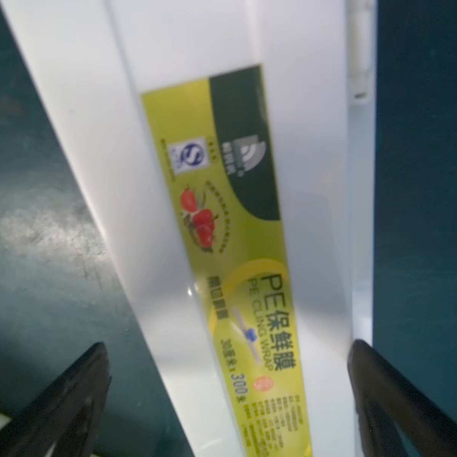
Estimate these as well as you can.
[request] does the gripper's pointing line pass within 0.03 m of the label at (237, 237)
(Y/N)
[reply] N
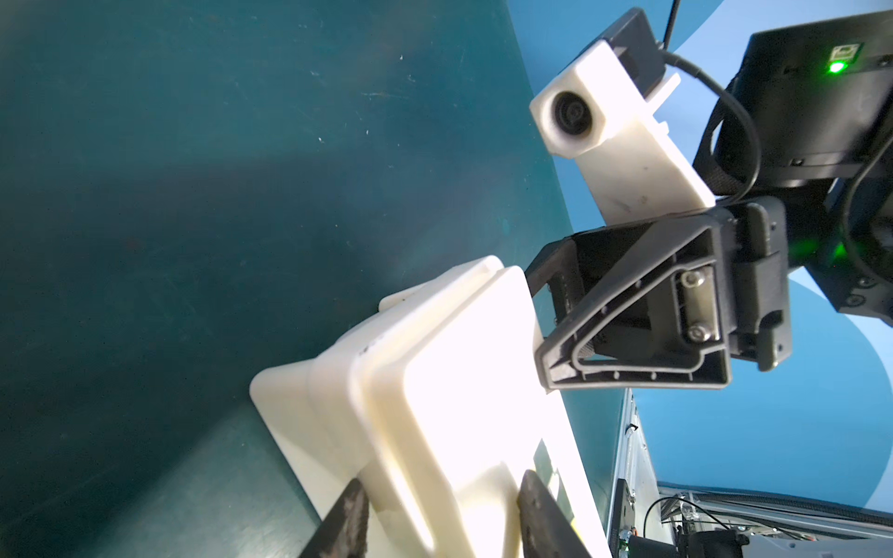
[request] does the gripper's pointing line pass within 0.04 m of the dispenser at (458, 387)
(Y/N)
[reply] Y
